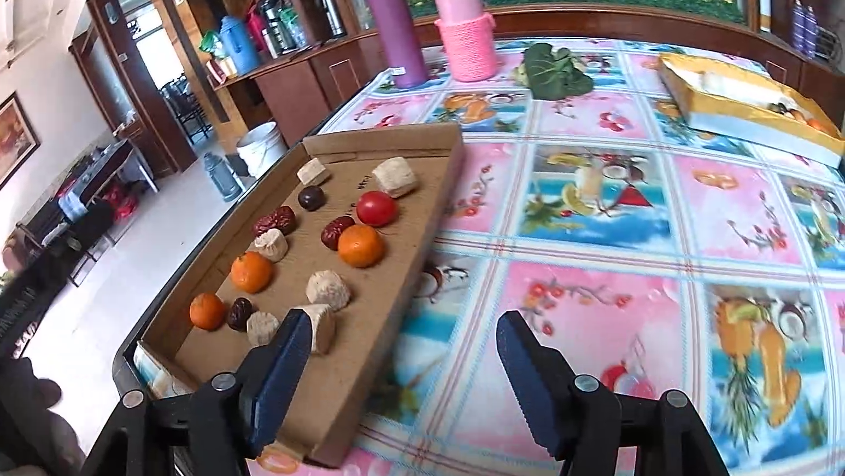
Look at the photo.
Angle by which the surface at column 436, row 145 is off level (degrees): 88
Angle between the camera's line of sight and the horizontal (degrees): 43
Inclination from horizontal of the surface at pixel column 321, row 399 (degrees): 0
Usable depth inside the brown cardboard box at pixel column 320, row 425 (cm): 3
